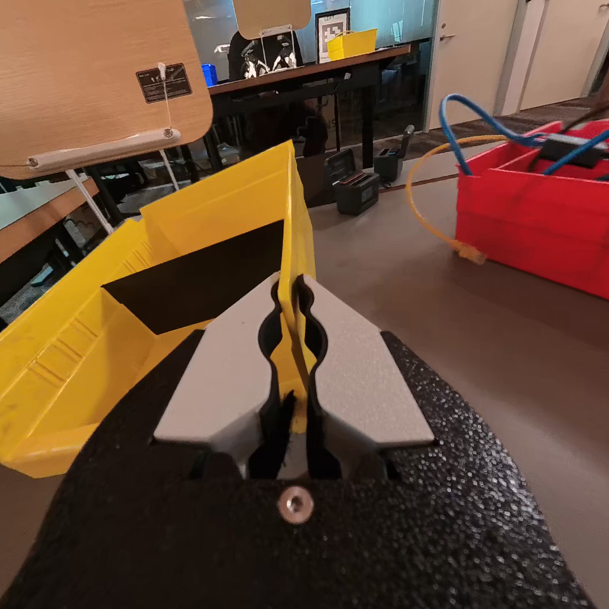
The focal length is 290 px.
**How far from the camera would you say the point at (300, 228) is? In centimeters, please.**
Approximately 19.7 cm.

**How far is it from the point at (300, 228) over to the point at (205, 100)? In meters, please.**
Approximately 0.393 m.

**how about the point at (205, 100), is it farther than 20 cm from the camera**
Yes.

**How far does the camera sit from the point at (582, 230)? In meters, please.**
Approximately 0.259 m.

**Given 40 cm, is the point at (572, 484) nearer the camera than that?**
Yes.

